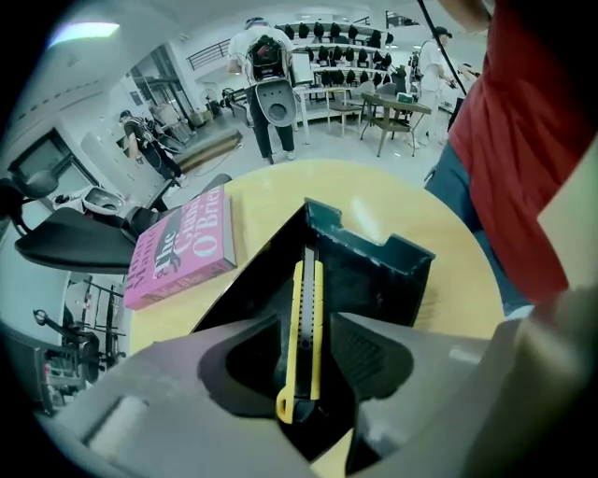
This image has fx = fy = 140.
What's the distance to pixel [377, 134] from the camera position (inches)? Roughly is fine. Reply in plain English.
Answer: The range from the camera to pixel [377, 134] is 64 in.
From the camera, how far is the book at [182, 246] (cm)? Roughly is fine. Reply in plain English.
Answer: The book at [182, 246] sits 16 cm from the camera.
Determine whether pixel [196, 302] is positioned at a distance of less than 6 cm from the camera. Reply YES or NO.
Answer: NO
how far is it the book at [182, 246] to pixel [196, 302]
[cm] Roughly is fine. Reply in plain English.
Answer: The distance separating the book at [182, 246] and pixel [196, 302] is roughly 8 cm.
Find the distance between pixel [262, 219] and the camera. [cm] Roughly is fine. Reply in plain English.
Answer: The camera is separated from pixel [262, 219] by 20 cm.
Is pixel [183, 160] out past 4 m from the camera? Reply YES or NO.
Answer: NO
